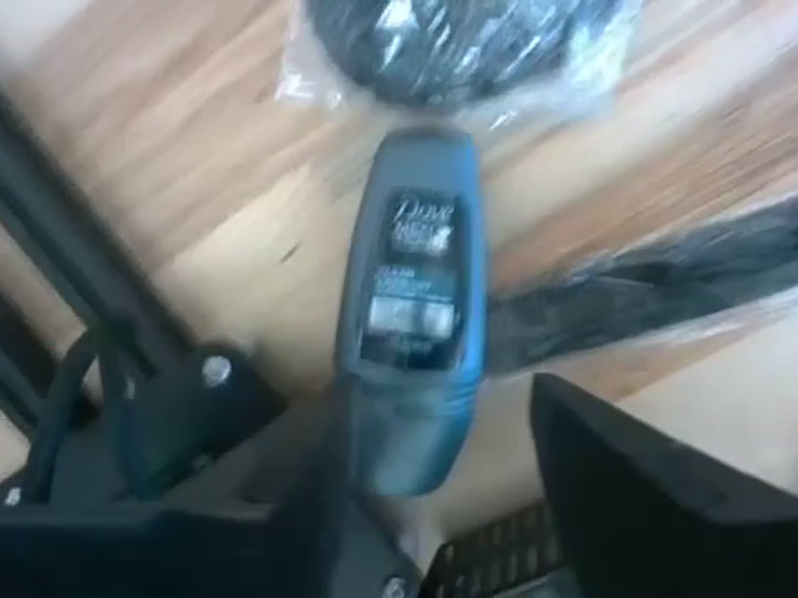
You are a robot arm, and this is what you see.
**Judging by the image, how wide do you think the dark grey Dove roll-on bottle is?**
Approximately 42 millimetres.

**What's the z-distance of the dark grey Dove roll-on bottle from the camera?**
Approximately 153 millimetres.

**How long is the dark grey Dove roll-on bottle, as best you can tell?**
Approximately 114 millimetres.

